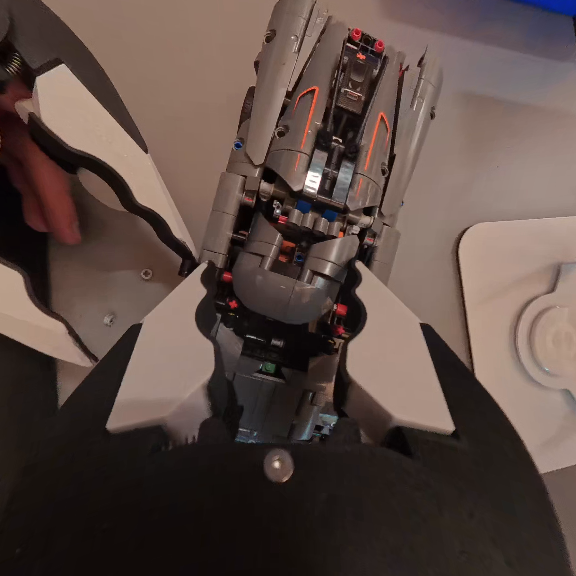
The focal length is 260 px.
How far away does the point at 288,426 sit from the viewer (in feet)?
0.484

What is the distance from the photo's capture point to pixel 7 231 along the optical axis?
0.527 feet

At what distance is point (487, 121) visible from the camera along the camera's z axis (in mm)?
250

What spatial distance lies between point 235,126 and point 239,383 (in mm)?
194

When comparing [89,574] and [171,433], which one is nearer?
[89,574]

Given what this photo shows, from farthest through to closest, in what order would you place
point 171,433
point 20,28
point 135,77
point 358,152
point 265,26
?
point 265,26
point 135,77
point 358,152
point 20,28
point 171,433

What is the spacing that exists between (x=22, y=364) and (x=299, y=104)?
0.753ft

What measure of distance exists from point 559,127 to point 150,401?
412mm

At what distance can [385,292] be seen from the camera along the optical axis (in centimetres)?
10.6

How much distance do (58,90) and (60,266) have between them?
0.398 ft

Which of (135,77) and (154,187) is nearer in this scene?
(154,187)

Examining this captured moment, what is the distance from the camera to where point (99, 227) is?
0.184m

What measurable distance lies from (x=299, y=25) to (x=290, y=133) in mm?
64

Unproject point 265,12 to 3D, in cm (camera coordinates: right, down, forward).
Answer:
(-1.9, -23.2, 21.6)

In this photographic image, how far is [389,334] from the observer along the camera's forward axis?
8.6cm

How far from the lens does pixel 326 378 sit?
15.0 centimetres

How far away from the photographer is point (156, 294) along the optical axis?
189 millimetres

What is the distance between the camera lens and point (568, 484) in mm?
245

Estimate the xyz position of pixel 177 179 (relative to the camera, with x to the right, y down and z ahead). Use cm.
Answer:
(-8.5, -8.3, 19.6)

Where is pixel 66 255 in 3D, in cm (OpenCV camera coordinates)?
(-15.7, -2.3, 17.9)

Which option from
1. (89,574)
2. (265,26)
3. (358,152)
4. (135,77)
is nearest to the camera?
(89,574)

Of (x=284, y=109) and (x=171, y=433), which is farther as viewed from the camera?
(x=284, y=109)

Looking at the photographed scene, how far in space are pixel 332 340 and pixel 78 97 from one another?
0.164 meters
